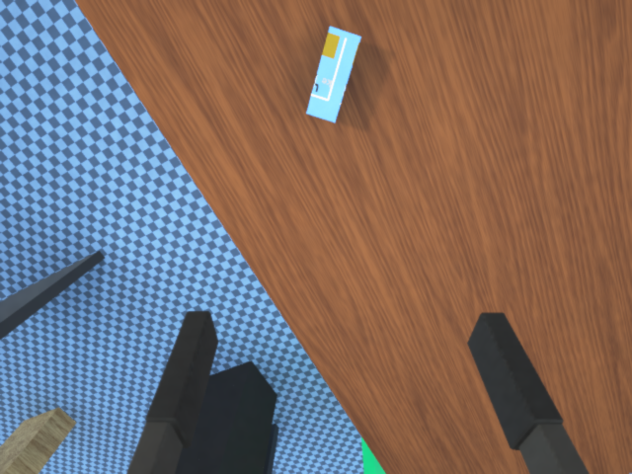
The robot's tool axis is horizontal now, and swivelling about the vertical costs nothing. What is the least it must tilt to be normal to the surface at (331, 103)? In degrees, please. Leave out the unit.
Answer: 90
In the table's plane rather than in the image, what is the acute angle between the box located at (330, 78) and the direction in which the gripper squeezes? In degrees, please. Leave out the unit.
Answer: 74
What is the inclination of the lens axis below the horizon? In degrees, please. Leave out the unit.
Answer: 65
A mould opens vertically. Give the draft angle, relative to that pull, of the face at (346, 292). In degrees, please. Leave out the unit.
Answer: 90
